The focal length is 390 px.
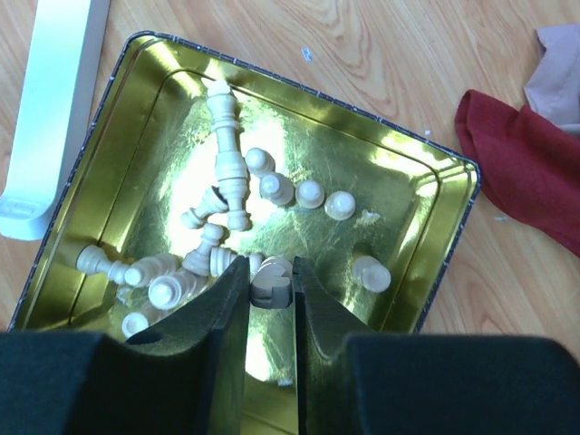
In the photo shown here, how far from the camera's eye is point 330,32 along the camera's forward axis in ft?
0.740

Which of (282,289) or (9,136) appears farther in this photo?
(9,136)

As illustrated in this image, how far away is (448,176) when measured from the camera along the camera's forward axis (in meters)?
0.203

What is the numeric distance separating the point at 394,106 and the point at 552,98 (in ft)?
0.277

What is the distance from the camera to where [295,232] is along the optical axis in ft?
0.731

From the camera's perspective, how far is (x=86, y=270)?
0.211 m

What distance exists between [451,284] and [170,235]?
0.163 meters

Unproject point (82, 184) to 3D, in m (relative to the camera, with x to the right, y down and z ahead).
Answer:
(-0.099, -0.016, 0.185)

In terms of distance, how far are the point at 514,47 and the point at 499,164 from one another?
0.084 metres

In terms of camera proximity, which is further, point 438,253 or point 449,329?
point 449,329

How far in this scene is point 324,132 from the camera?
0.725ft

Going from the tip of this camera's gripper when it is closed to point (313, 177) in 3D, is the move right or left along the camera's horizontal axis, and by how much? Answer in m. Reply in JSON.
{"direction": "right", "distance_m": 0.020}

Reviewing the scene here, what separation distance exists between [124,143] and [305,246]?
0.114 metres

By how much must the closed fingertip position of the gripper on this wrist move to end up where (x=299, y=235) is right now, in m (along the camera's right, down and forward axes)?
(0.012, -0.009, 0.074)

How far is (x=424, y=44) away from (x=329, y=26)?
5.6 centimetres

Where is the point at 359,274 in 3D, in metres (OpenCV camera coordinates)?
(0.036, 0.030, 0.205)

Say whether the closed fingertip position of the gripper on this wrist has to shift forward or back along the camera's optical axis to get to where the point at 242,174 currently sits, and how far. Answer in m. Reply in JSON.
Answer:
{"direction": "forward", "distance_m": 0.059}

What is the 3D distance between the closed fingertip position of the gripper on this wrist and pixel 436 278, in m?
0.073

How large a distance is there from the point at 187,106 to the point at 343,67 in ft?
0.309

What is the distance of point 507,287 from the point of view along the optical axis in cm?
21.9

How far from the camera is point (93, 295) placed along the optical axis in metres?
0.227

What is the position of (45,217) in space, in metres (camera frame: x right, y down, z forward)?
(-0.132, 0.000, 0.208)

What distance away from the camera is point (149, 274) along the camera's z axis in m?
0.187

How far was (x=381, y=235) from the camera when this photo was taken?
220 mm

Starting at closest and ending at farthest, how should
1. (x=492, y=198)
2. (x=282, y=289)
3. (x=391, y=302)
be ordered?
(x=282, y=289) → (x=492, y=198) → (x=391, y=302)

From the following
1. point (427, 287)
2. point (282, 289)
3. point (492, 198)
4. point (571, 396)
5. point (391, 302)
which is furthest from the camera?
point (391, 302)

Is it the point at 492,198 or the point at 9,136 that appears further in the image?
the point at 9,136
